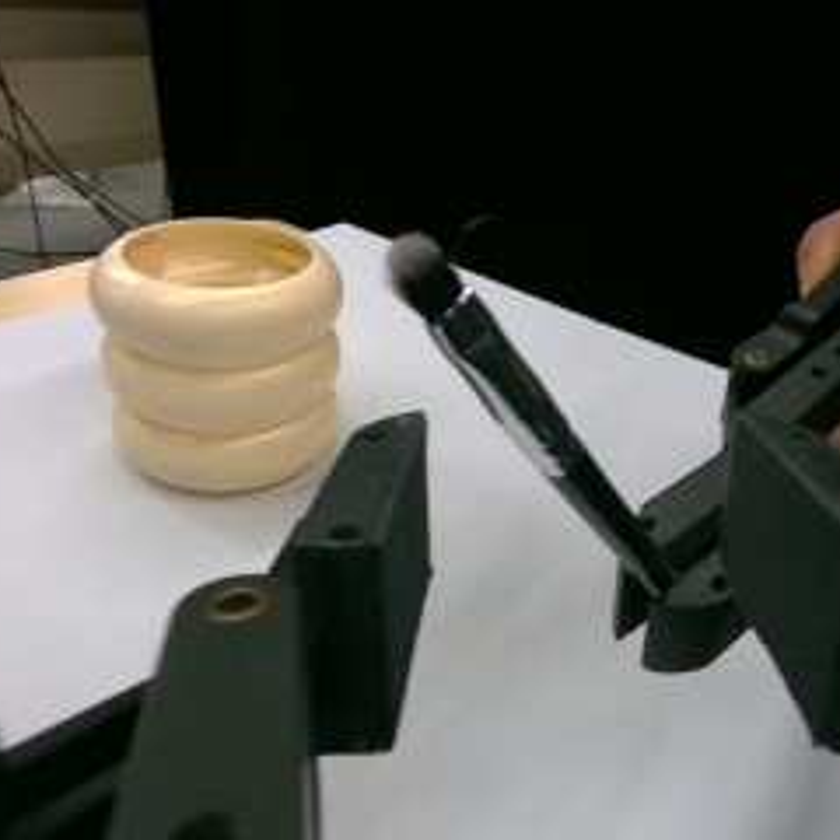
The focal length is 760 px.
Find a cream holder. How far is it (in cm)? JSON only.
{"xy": [243, 411], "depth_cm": 31.7}
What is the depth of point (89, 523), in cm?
31.8
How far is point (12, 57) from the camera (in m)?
1.39
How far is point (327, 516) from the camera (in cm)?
7.8
